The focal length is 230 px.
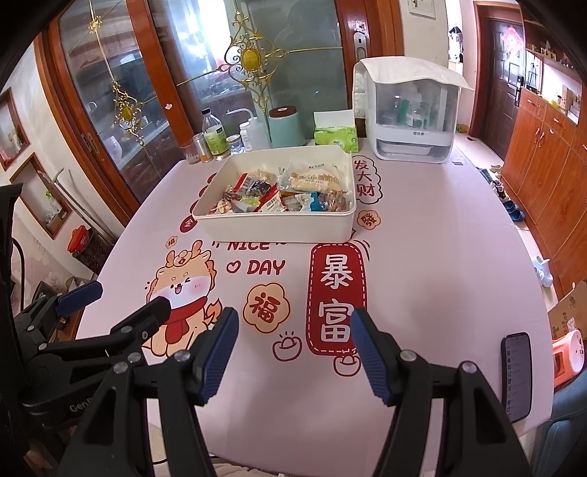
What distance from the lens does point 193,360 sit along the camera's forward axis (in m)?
0.075

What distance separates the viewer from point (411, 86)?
1.266 ft

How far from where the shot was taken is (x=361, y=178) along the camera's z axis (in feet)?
1.734

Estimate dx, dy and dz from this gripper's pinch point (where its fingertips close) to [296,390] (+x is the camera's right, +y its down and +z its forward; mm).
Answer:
(2, 158, 144)

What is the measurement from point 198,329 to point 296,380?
0.191 m

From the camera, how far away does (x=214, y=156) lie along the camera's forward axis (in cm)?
73.1

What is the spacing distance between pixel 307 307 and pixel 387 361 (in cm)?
28.1

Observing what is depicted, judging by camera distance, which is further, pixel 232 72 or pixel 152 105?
pixel 152 105

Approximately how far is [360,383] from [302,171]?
0.439 metres

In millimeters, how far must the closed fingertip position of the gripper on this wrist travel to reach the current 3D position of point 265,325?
232

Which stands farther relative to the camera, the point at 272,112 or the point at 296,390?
the point at 272,112

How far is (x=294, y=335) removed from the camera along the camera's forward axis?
1.066 feet

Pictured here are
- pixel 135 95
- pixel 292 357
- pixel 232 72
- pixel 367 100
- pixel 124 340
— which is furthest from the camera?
pixel 135 95

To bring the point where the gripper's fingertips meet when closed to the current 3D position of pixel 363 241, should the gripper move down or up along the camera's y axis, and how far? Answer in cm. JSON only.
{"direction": "up", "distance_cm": 5.8}

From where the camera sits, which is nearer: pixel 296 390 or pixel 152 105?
pixel 296 390

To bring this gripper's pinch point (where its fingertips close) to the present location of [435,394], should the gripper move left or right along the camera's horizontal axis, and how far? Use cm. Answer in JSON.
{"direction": "right", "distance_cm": 5.3}

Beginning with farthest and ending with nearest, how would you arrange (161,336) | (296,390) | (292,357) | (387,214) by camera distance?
1. (387,214)
2. (161,336)
3. (292,357)
4. (296,390)

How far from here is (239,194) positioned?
18.54 inches

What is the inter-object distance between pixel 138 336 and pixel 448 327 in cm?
38.6

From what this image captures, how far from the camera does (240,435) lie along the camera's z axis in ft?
0.779

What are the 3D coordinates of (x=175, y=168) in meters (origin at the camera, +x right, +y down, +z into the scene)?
(-0.494, -0.350, 0.790)

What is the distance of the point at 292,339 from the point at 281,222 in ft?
0.640

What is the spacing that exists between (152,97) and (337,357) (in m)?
1.084

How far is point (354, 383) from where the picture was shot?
0.872ft

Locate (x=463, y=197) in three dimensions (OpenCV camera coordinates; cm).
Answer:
(43.0, -14.0, 44.0)

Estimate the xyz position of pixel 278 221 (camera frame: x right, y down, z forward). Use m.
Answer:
(-0.028, -0.053, 0.383)

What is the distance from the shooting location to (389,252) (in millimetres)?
386
